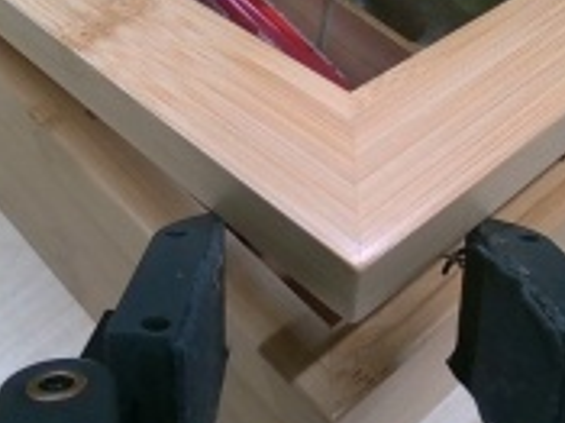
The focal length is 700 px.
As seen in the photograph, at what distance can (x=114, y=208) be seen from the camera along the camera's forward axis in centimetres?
12.4

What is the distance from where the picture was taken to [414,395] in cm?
14.4

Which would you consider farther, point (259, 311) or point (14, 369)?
point (14, 369)

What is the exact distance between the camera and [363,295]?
0.087 metres

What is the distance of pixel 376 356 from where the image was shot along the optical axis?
0.114 meters

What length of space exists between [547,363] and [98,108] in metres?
0.080

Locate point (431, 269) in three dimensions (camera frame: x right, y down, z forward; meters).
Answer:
(0.023, 0.009, 0.106)

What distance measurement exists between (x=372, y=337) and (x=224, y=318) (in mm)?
27

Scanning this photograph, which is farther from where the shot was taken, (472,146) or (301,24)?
(301,24)

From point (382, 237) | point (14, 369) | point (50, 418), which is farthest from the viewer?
point (14, 369)

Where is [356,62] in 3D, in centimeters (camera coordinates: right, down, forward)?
(1.8, -3.7, 17.5)

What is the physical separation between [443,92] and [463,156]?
1.2 centimetres

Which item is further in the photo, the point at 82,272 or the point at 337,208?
the point at 82,272

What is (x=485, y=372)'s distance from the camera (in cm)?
9.0

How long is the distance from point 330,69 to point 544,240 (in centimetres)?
9.4

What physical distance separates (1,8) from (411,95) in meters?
0.074

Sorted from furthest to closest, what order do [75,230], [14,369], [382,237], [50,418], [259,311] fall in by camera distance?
[14,369]
[75,230]
[259,311]
[382,237]
[50,418]

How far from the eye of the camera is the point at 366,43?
172 mm

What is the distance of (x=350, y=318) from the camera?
0.091 metres

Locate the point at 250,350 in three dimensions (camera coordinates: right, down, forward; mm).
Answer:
(-5, 22, 111)

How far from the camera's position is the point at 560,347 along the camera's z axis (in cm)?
7.1

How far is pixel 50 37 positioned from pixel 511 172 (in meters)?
0.074

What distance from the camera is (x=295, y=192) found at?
0.290ft
